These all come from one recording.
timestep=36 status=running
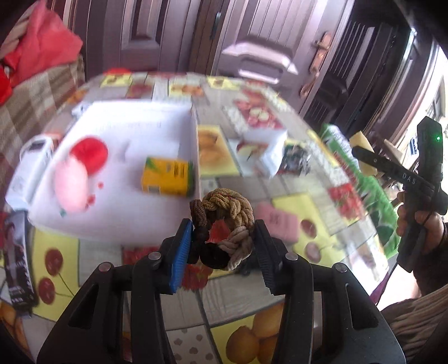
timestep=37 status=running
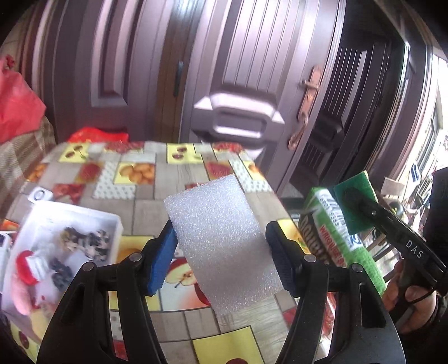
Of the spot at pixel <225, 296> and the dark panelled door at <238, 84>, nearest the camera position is the spot at pixel <225, 296>.
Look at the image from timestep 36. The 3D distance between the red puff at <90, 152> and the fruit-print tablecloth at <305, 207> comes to 388 mm.
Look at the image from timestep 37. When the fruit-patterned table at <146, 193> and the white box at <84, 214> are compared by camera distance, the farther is the fruit-patterned table.
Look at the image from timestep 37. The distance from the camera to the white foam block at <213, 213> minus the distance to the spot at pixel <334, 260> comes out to -328 mm.
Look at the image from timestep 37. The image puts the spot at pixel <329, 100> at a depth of 1359 mm.
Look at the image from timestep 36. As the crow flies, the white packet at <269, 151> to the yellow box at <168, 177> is 197 mm.
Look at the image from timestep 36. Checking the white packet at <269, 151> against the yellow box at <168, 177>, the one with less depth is the yellow box.
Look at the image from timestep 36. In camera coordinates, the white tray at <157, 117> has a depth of 360 mm.
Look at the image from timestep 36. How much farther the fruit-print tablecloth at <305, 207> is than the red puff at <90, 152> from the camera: 100 mm.
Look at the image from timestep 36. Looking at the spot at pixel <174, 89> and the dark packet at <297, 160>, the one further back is the spot at pixel <174, 89>.
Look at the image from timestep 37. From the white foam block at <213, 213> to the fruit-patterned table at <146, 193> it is 356 mm.
